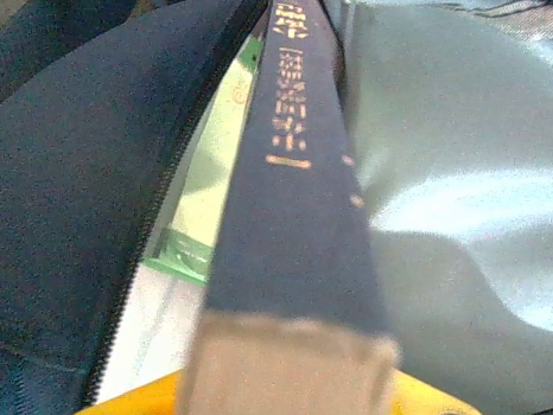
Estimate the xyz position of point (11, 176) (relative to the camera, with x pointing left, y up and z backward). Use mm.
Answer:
(90, 11, -156)

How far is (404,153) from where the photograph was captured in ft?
0.645

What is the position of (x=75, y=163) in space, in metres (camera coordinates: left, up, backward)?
(0.069, 0.015, -0.157)

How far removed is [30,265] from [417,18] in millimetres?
166

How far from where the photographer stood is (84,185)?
0.505 feet

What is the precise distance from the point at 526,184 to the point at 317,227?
0.180 metres

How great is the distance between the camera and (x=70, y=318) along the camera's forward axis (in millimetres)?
143

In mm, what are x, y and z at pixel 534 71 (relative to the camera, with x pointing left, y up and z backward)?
(-104, 55, -187)

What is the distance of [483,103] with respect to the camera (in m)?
0.192

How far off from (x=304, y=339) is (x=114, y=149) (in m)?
0.133

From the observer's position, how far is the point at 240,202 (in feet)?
0.182

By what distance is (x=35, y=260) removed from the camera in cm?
14.7

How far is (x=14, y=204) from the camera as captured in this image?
152mm

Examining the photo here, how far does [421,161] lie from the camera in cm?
19.8

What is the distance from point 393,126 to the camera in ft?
0.635

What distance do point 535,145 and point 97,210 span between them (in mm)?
175

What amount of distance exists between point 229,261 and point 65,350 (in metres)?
0.117
